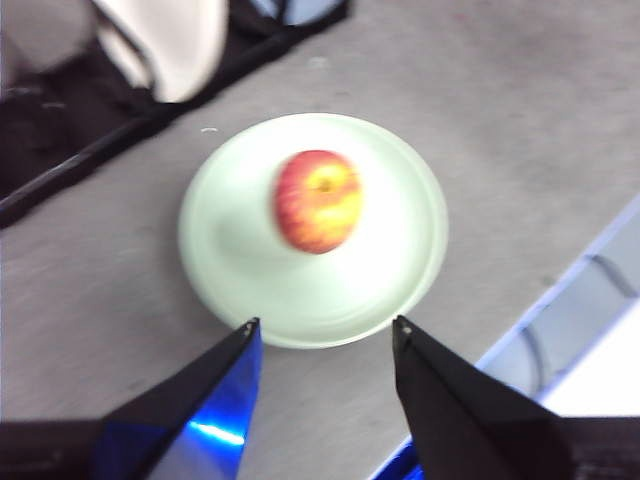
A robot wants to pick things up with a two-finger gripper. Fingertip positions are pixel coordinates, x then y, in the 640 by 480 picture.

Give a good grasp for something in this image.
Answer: [[260, 206], [375, 205]]

